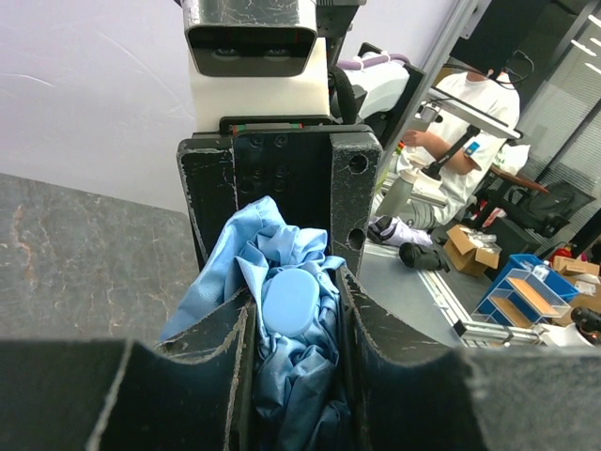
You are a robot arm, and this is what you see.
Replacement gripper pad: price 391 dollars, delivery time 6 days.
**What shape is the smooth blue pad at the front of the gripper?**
A rounded oval

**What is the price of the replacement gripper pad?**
391 dollars

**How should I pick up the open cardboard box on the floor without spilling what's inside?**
Keep it upright and support its base

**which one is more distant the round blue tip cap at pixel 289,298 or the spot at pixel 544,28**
the spot at pixel 544,28

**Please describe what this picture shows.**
A black gripper with crumpled blue material and a smooth blue pad between its jaws is seen close up, with a grey surface on the left and a person in a white top, boxes and bins in a workspace on the right.

